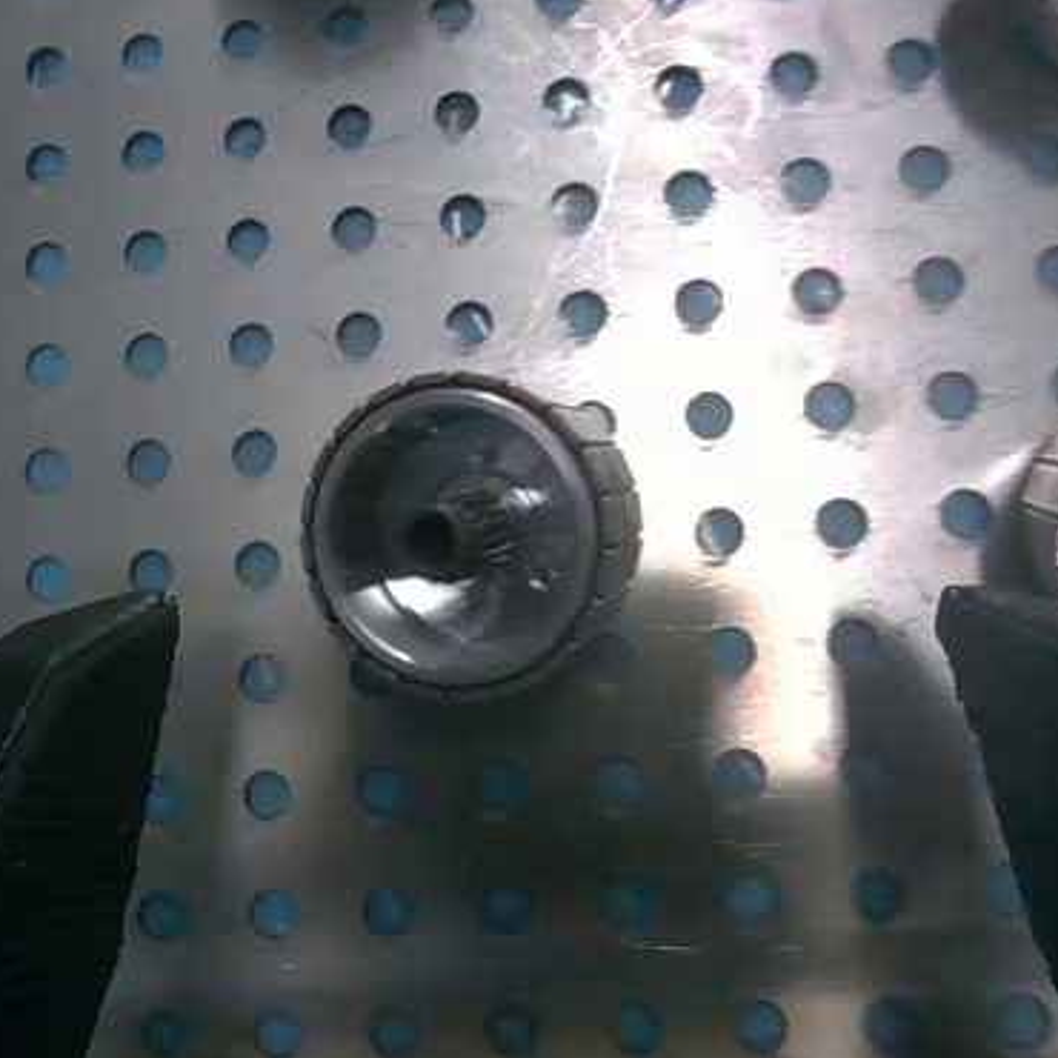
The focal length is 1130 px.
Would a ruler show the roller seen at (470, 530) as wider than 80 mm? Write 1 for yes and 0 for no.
0

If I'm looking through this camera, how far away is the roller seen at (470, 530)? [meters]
0.120

